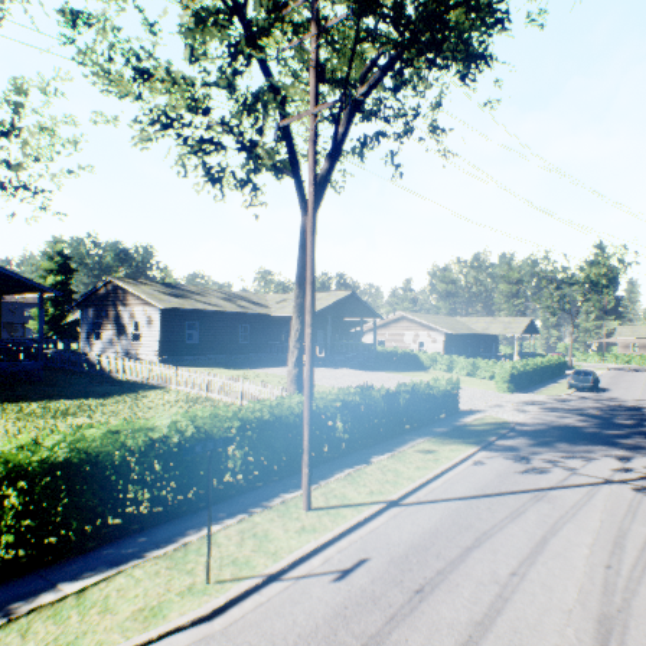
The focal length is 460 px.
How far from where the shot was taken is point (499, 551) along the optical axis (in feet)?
27.2

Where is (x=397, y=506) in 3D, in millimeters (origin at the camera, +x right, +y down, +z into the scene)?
(1812, 4451, 10743)

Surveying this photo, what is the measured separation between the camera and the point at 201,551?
28.0ft

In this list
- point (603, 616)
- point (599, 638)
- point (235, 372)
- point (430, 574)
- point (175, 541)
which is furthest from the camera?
point (235, 372)

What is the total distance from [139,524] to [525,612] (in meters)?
7.49

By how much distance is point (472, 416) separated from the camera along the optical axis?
22341 mm

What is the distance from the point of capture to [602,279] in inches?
2030

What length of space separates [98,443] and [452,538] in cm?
722

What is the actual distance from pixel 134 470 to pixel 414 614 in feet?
20.6

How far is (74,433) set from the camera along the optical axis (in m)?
9.96

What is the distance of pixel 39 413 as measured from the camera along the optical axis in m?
18.4

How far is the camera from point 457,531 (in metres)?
9.25

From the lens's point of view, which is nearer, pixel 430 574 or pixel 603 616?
pixel 603 616

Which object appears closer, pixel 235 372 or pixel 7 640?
pixel 7 640

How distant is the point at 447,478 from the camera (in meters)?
12.9

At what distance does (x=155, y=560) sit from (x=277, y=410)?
5.32 meters

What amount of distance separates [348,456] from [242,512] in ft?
17.4

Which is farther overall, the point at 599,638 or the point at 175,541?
the point at 175,541

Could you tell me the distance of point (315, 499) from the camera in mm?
11025

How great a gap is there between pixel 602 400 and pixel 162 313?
30429 mm

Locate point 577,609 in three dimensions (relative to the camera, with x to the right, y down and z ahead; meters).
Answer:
(3.87, 4.37, 6.39)

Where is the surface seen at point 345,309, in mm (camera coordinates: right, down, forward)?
(2198, -1079, 41589)

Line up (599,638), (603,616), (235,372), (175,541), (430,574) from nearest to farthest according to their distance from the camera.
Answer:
(599,638), (603,616), (430,574), (175,541), (235,372)
